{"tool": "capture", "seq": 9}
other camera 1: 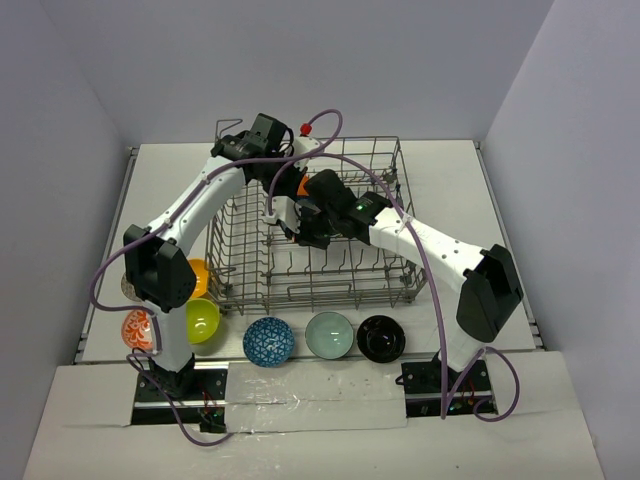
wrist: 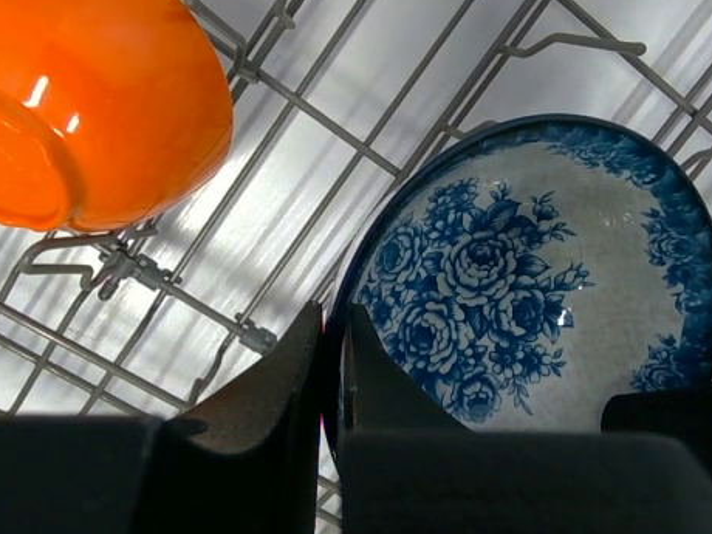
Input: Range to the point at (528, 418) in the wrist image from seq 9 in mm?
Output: 197 millimetres.
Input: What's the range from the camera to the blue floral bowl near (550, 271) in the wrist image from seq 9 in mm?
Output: It's 196 millimetres away.
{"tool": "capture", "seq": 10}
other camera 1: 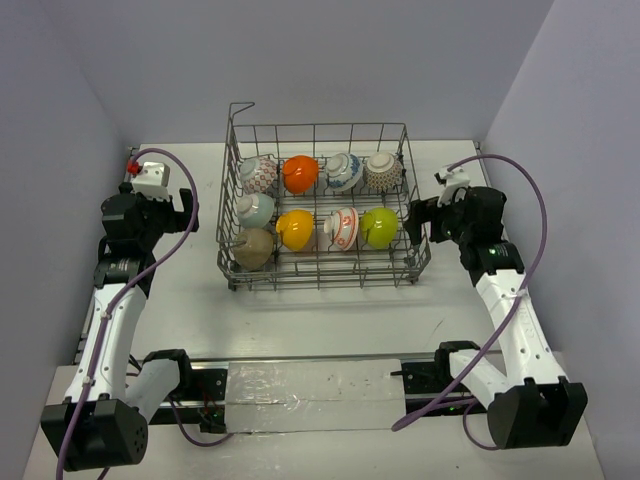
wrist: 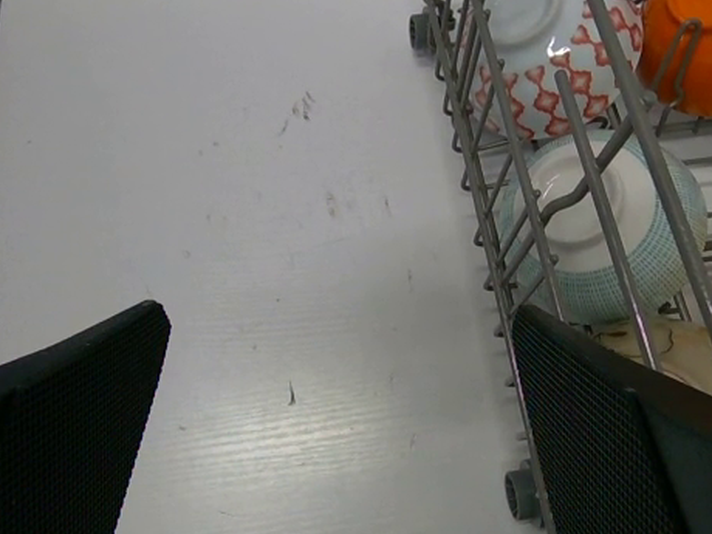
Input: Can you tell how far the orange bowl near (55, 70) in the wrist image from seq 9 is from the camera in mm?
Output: It's roughly 173 millimetres from the lens.
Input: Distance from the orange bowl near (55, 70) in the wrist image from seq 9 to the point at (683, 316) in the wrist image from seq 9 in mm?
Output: Around 199 millimetres, point to point.
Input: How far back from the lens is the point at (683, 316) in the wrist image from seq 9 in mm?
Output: Close to 179 millimetres.
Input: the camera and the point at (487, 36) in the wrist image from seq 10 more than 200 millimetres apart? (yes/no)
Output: Yes
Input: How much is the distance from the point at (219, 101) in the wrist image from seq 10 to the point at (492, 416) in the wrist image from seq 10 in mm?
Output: About 301 millimetres, straight-line.
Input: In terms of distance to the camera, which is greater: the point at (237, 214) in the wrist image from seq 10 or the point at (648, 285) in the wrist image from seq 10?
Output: It's the point at (237, 214) in the wrist image from seq 10.
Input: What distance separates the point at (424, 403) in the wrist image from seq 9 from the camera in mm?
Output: I'd estimate 88 millimetres.
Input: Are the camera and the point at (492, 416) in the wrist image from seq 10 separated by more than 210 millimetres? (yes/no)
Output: Yes
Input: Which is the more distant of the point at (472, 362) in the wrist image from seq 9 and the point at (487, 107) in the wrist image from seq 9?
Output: The point at (487, 107) in the wrist image from seq 9 is farther.
